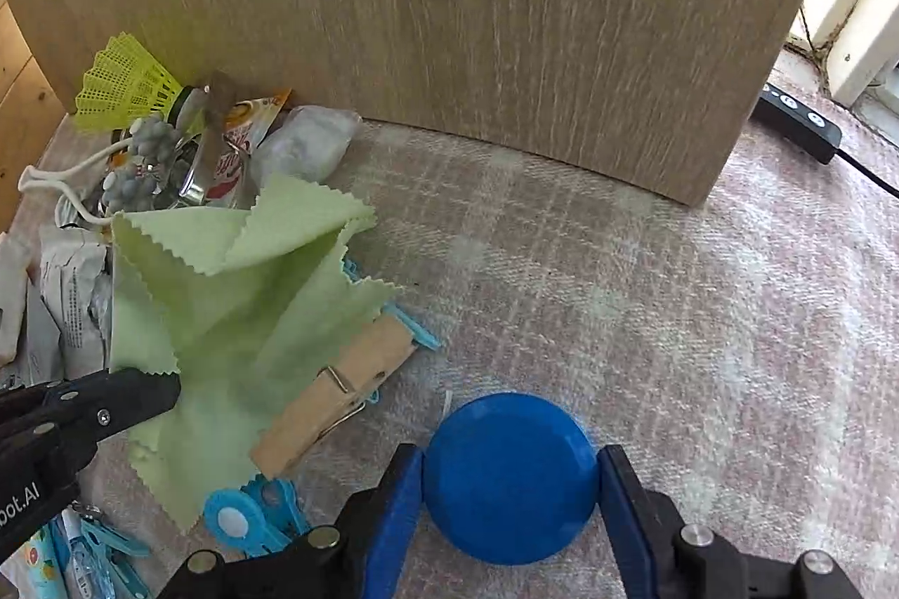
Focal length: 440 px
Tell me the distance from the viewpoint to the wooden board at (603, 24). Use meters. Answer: 0.075 m.
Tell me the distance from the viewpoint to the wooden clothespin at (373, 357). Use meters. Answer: 0.103 m.
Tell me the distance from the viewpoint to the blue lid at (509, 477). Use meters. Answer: 0.101 m.
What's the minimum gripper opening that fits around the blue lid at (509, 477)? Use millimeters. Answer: 43 mm.
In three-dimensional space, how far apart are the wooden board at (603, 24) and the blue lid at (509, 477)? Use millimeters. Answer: 108 mm.
